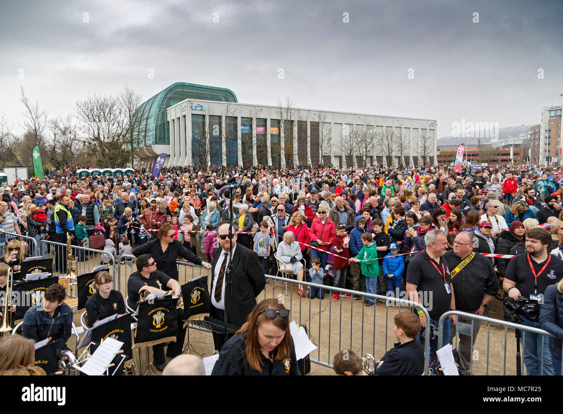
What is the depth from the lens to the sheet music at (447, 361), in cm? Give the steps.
Edges: (448, 344), (451, 375)
Real span parallel to the image plane ≈ 28.7 cm
Span in the image = √((451 − 448)² + (375 − 344)²) = 31 px
Focal length ≈ 340 px
Depth = focal length × real span / span in the image = 340 × 28.7 / 31 = 314.8 cm
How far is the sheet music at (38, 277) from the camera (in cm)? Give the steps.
Edges: (25, 276), (49, 274)
Real span parallel to the image plane ≈ 40.1 cm
Span in the image = √((49 − 25)² + (276 − 274)²) = 24 px
Depth = focal length × real span / span in the image = 340 × 40.1 / 24 = 568.1 cm
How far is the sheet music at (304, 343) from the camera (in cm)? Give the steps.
Edges: (289, 322), (310, 352)
Real span parallel to the image plane ≈ 33.9 cm
Span in the image = √((310 − 289)² + (352 − 322)²) = 37 px
Depth = focal length × real span / span in the image = 340 × 33.9 / 37 = 311.5 cm
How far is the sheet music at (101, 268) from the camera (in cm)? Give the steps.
Edges: (92, 270), (108, 266)
Real span parallel to the image plane ≈ 27.3 cm
Span in the image = √((108 − 92)² + (270 − 266)²) = 16 px
Depth = focal length × real span / span in the image = 340 × 27.3 / 16 = 580.1 cm
